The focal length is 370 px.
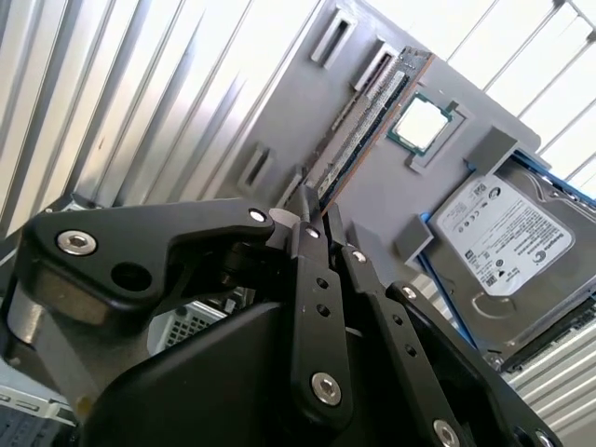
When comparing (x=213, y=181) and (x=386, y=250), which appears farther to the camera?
(x=386, y=250)

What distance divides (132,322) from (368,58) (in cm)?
25.2

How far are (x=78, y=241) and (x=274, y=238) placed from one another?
0.059 m

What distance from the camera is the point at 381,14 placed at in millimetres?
252

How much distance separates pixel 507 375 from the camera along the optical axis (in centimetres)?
21.9

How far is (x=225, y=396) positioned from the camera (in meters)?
0.061

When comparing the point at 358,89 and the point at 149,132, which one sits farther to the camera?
the point at 149,132

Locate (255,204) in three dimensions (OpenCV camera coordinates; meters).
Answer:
(-0.013, -0.006, 0.116)

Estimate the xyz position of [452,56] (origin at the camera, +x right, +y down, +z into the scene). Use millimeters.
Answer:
(115, -123, 271)

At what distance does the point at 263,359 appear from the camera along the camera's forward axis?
0.071 m

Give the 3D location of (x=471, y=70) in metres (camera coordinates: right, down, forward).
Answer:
(0.132, -0.115, 0.276)

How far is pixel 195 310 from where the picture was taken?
0.305 metres

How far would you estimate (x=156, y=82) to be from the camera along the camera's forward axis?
0.278 m

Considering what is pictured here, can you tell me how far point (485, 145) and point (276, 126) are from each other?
164 millimetres

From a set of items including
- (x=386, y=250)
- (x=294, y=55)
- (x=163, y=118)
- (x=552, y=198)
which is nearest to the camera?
(x=552, y=198)

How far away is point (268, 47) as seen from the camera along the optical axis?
26.6 centimetres

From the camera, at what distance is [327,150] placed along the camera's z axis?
0.966 ft

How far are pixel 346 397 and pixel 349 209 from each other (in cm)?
26.7

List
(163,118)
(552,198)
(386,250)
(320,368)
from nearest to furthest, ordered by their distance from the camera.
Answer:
(320,368) < (552,198) < (163,118) < (386,250)

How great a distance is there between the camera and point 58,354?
63 mm

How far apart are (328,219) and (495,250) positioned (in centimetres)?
16.1

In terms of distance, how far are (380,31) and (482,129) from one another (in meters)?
0.113

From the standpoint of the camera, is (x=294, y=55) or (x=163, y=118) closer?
(x=294, y=55)
